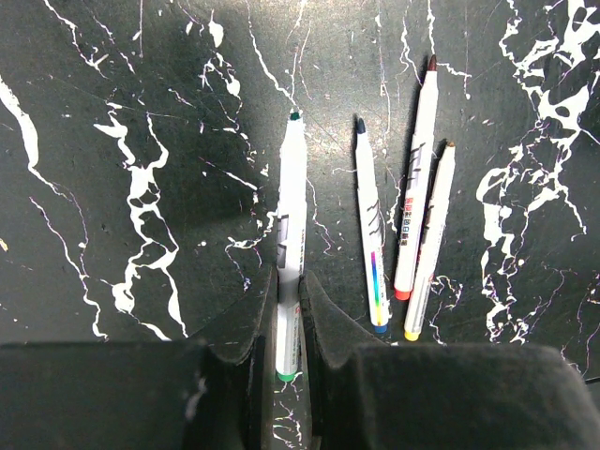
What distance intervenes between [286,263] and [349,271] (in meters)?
0.091

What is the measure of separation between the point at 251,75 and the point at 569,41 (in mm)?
151

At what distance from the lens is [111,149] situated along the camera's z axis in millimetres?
167

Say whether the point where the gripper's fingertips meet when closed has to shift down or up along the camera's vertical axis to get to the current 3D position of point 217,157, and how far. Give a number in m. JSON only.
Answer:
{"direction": "up", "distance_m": 0.052}

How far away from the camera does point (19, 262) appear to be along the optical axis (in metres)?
0.187

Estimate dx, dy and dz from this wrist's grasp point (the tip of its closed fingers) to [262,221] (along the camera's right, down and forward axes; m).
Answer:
(-0.014, -0.022, 0.046)

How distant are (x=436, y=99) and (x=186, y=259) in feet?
0.489

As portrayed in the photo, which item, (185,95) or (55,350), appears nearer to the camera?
(55,350)

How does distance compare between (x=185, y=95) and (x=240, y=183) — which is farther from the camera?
(x=240, y=183)

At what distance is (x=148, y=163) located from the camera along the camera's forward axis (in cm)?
17.3

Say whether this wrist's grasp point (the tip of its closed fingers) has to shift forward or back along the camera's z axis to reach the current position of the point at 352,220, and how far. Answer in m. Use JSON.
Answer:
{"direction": "forward", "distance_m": 0.054}

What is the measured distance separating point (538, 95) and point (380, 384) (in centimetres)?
20.7

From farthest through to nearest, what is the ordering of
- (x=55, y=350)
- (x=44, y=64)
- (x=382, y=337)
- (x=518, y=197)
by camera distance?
(x=382, y=337) > (x=518, y=197) > (x=44, y=64) > (x=55, y=350)

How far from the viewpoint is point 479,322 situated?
0.255m

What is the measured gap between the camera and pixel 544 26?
0.168m

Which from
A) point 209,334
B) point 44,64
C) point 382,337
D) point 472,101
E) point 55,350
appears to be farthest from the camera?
point 382,337

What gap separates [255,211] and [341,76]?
3.05 inches

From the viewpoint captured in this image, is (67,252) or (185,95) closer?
(185,95)

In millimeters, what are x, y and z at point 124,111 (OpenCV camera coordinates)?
(-74, -51, 160)

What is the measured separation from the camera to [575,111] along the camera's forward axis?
190 mm

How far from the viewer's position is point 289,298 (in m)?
0.133

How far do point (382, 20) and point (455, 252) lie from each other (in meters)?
0.137

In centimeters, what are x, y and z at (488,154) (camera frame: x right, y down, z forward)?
(10.4, -3.9, 19.5)

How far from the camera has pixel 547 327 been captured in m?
0.268

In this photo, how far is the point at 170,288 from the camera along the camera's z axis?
207 mm

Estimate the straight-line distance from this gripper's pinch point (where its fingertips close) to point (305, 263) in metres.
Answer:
0.063

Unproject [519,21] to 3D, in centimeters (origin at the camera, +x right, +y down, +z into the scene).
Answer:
(10.3, -9.4, 16.5)
